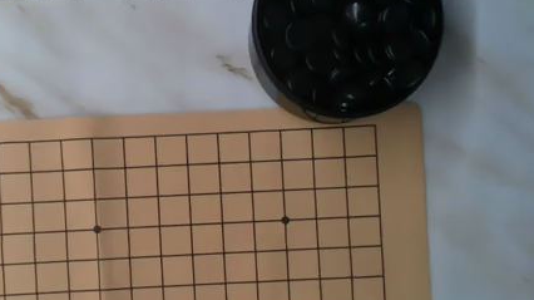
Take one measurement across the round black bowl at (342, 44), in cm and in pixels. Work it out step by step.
Actual size ≈ 12.5 cm
Opposite edges: (251, 57), (435, 57)
Size in pixels = 435 - 251 = 184 px
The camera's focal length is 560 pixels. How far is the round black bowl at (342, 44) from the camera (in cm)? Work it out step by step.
Depth = focal length * actual size / size in pixels = 560 * 12.5 / 184 = 38.0 cm
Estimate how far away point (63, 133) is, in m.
0.42
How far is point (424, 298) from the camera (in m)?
0.43
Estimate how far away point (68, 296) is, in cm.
42.3
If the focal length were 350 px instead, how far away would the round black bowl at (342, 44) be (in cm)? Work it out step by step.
Depth = focal length * actual size / size in pixels = 350 * 12.5 / 184 = 23.8 cm
